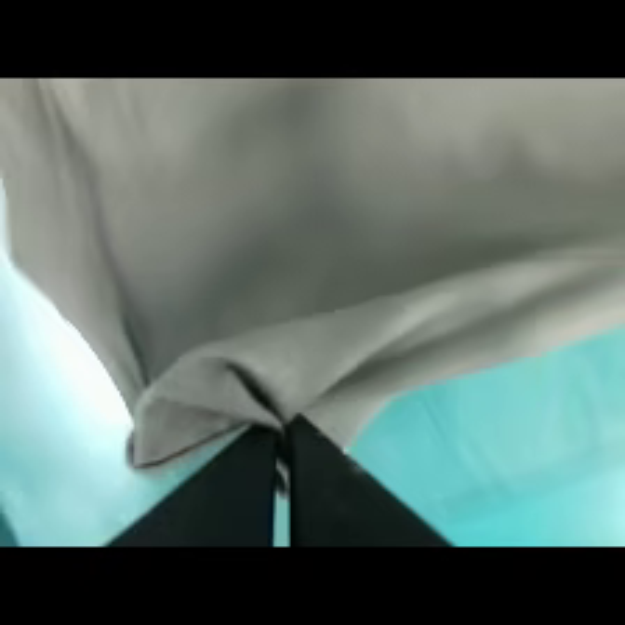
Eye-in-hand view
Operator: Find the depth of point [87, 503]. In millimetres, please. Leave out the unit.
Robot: 328
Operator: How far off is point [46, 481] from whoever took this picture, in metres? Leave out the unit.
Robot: 0.322
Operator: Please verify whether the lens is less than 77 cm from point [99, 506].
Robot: Yes.
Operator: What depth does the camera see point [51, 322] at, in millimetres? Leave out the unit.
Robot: 305
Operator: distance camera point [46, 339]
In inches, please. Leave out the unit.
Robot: 12.0
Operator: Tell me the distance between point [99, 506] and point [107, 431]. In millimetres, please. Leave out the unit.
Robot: 40
